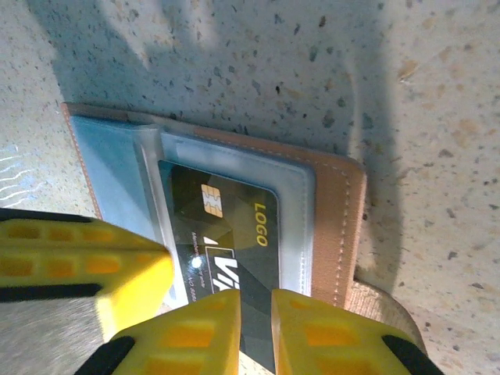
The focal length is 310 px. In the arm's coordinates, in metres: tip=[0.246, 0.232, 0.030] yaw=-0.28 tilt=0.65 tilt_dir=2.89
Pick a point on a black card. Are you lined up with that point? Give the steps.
Black card: at (226, 226)
Spot straight below the gripper: (276, 282)
Gap right in the image ≈ -0.020 m
Gap up in the image ≈ 0.014 m
Image right, in the arm's axes = (cos(yaw), sin(yaw)) = (cos(-0.28), sin(-0.28)) = (0.961, -0.276)
Image up, in the arm's axes = (-sin(yaw), cos(yaw)) = (0.276, 0.961)
Move = gap right × image right + gap up × image up = -0.020 × (0.961, -0.276) + 0.014 × (0.276, 0.961) = (-0.015, 0.019) m
Target = tip + move = (0.246, 0.232) + (-0.015, 0.019) = (0.231, 0.251) m
Length of the move = √((-0.015)² + 0.019²) = 0.024 m
Lined up (within 0.02 m)? 0.024 ≥ 0.02, so no
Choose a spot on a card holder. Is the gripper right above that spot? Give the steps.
Card holder: at (336, 203)
Spot straight below the gripper: (276, 282)
Gap right in the image ≈ 0.016 m
Gap up in the image ≈ 0.035 m
Image right, in the arm's axes = (cos(yaw), sin(yaw)) = (cos(-0.28), sin(-0.28)) = (0.961, -0.276)
Image up, in the arm's axes = (-sin(yaw), cos(yaw)) = (0.276, 0.961)
Move = gap right × image right + gap up × image up = 0.016 × (0.961, -0.276) + 0.035 × (0.276, 0.961) = (0.025, 0.029) m
Target = tip + move = (0.246, 0.232) + (0.025, 0.029) = (0.271, 0.261) m
Length of the move = √(0.025² + 0.029²) = 0.038 m
Lined up (within 0.02 m)? 0.038 ≥ 0.02, so no
